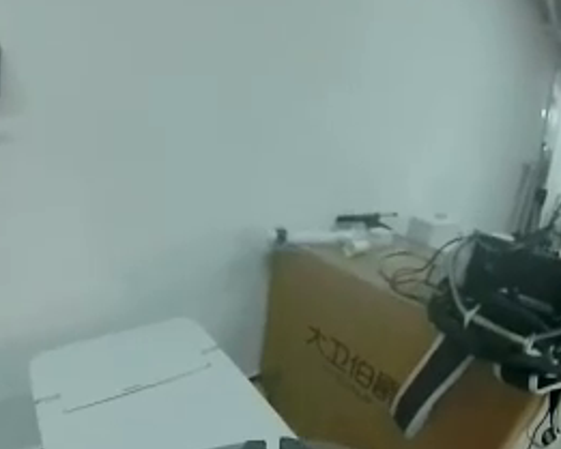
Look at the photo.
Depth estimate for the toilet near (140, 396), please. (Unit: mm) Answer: ~509 millimeters
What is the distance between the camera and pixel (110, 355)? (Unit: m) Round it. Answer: ~0.59 meters
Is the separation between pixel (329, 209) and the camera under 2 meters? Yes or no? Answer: yes
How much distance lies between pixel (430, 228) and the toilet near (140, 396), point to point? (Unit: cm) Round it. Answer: ~125 centimeters
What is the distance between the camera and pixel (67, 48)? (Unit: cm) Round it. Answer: ~55 centimeters
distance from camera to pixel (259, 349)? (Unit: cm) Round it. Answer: ~114 centimeters
